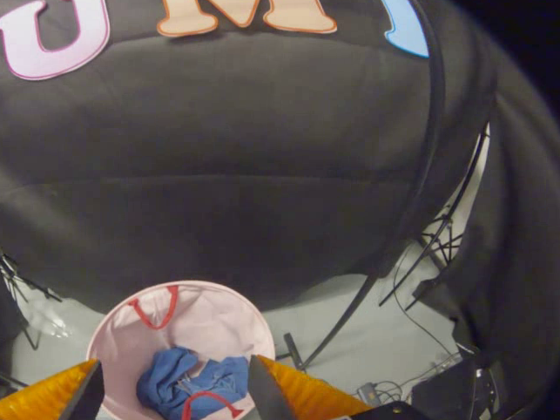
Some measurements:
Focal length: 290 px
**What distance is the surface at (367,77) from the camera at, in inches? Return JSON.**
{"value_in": 19.9}

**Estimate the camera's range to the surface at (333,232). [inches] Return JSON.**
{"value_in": 29.9}

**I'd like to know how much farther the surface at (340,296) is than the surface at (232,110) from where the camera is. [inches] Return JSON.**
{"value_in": 25.2}

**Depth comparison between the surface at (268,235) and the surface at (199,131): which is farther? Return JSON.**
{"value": "surface at (268,235)"}

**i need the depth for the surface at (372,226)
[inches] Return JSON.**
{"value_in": 30.6}

